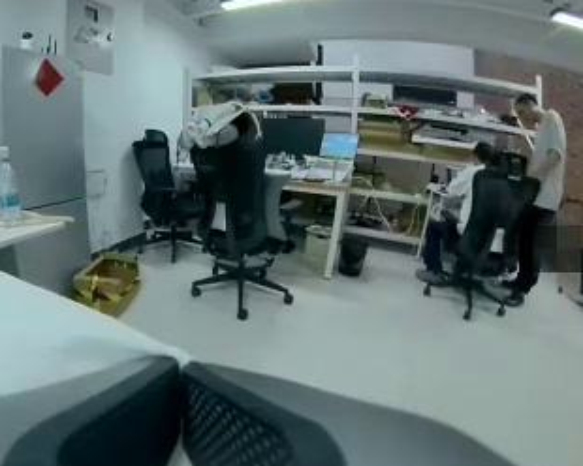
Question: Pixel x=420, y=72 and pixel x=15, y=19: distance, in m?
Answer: 3.43 m.

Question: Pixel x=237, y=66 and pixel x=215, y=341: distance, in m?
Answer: 4.58 m.

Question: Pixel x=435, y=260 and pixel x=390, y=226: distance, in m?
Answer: 0.78 m.

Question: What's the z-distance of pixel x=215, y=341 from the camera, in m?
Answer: 1.40 m.

